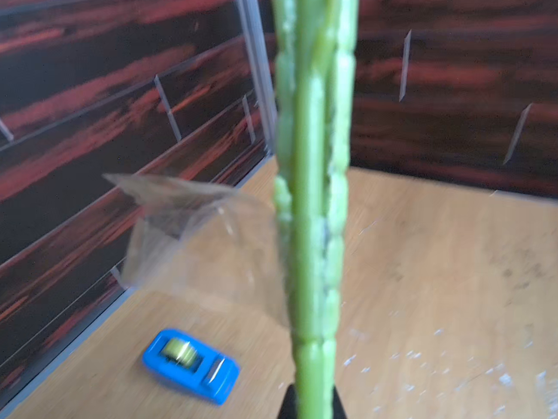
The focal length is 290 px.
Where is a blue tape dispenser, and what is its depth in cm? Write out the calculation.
Pixel: (197, 368)
Edges: (150, 345), (232, 387)
Apparent span = sqrt((232 - 150)^2 + (387 - 345)^2) = 92 px
Physical span ≈ 12.2 cm
Distance = focal length * physical span / apparent span = 290 * 12.2 / 92 = 38.5 cm
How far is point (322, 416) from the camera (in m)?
0.059
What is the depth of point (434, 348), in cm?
38.8
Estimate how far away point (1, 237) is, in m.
0.354
